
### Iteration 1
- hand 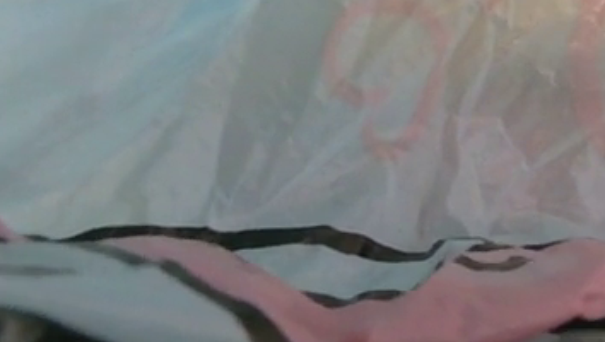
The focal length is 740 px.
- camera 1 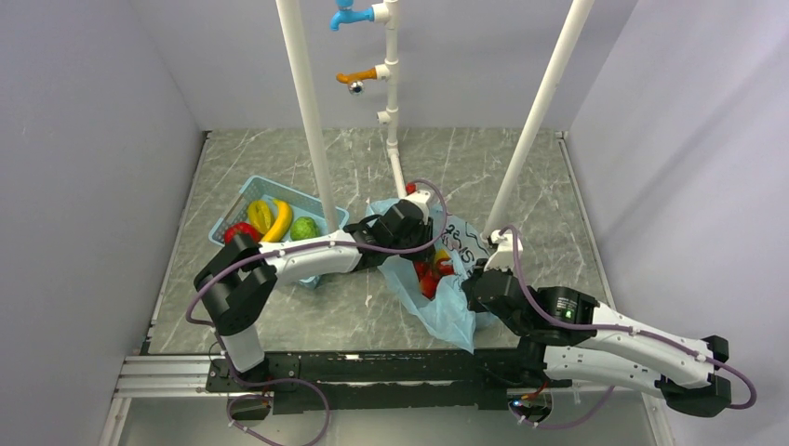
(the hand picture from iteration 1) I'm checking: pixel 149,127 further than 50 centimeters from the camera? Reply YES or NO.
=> NO.

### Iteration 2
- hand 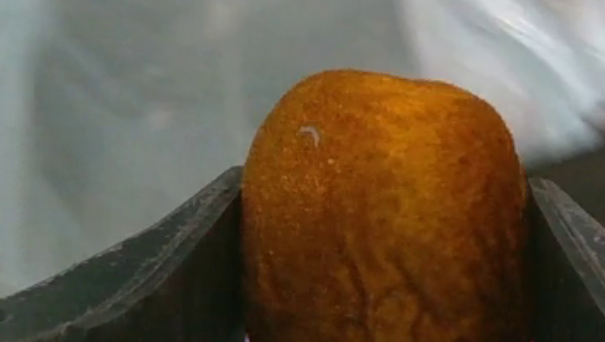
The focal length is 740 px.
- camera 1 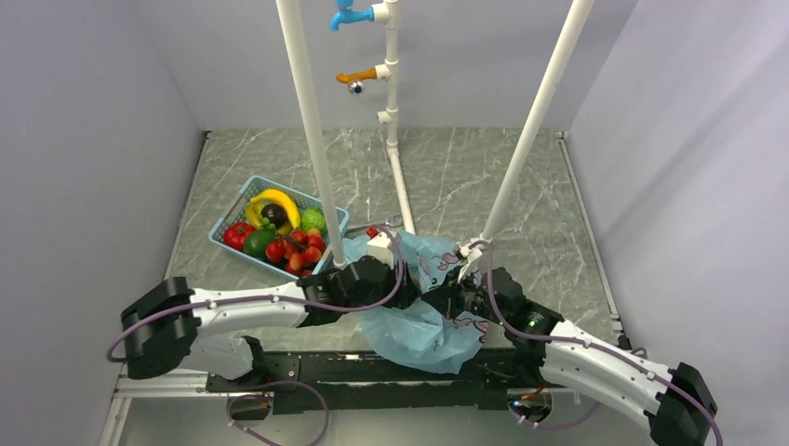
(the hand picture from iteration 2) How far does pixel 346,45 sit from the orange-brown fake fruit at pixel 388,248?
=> About 15.1 centimeters apart.
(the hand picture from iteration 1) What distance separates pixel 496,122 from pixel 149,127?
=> About 9.2 centimeters.
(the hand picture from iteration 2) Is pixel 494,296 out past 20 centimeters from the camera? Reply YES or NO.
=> NO.
